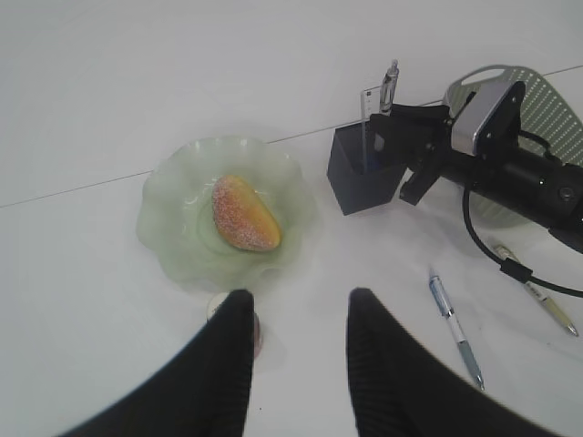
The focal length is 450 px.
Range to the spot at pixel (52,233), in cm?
59.9 centimeters

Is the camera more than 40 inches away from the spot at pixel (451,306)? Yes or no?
No

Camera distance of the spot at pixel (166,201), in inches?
23.1 inches

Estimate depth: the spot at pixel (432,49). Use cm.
76.7 centimeters

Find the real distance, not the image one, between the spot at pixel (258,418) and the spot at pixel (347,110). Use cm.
45.2 centimeters

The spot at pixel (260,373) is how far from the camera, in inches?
20.6 inches

